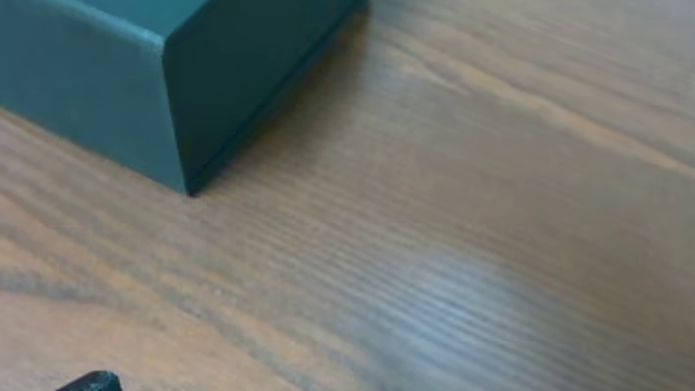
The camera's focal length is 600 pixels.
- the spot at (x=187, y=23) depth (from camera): 20 cm.
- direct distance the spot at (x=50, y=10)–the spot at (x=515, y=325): 20 cm.
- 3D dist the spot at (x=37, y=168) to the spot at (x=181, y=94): 9 cm.
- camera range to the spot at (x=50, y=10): 21 cm.
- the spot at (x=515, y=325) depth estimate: 23 cm.
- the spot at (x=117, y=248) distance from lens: 24 cm.
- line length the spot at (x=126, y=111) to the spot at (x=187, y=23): 5 cm.
